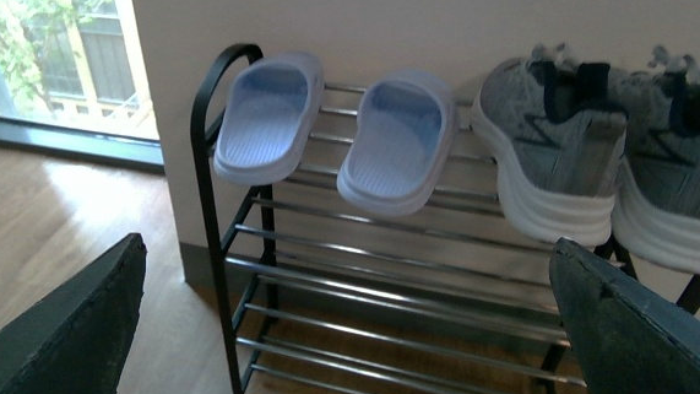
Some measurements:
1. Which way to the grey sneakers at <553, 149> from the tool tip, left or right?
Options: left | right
right
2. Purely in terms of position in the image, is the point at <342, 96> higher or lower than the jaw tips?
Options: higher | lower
higher
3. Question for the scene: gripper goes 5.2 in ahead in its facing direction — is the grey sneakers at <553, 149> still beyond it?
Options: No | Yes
Yes
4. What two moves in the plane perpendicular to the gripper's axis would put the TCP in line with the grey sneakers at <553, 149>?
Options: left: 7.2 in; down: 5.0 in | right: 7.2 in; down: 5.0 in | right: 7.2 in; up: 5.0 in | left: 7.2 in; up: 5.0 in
right: 7.2 in; down: 5.0 in
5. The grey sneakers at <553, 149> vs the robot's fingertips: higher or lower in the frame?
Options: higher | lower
higher
